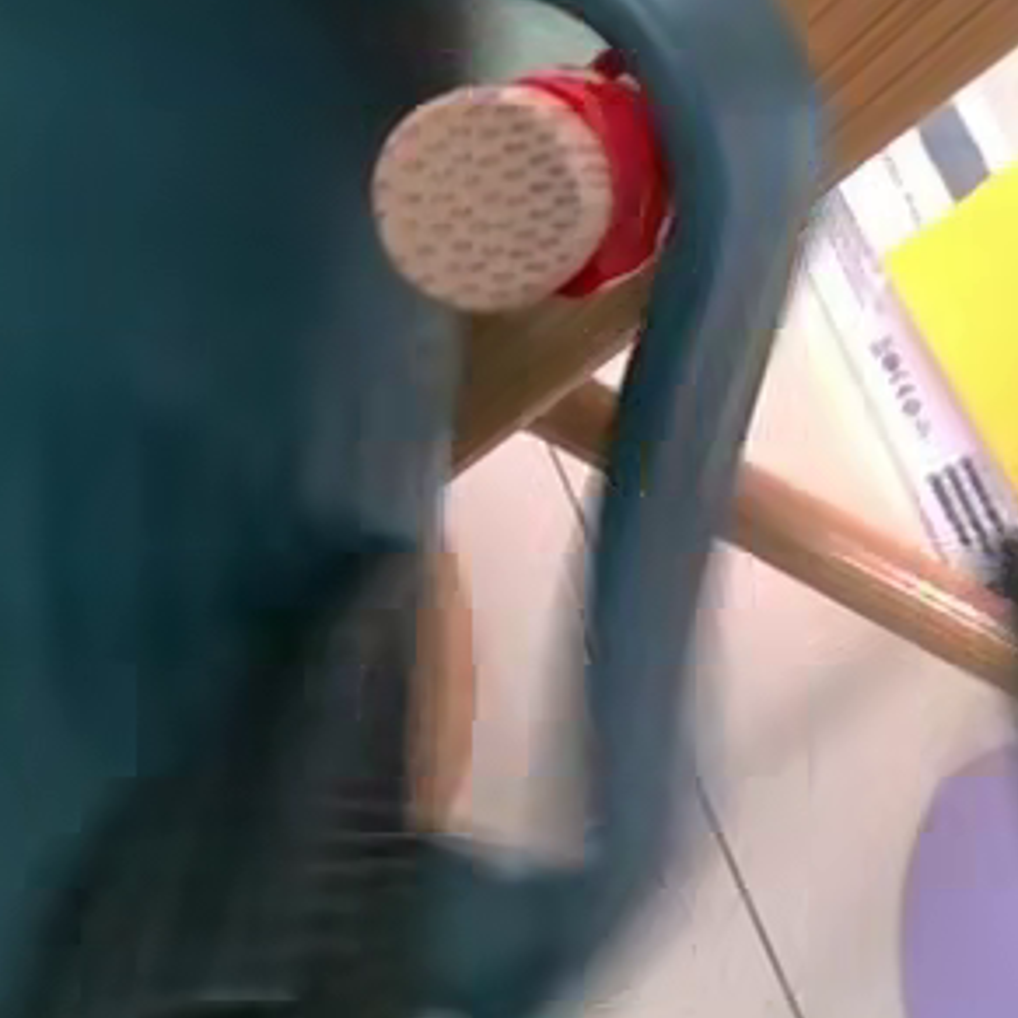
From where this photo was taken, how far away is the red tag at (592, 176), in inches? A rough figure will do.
~3 inches
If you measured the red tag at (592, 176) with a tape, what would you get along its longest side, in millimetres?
~17 millimetres
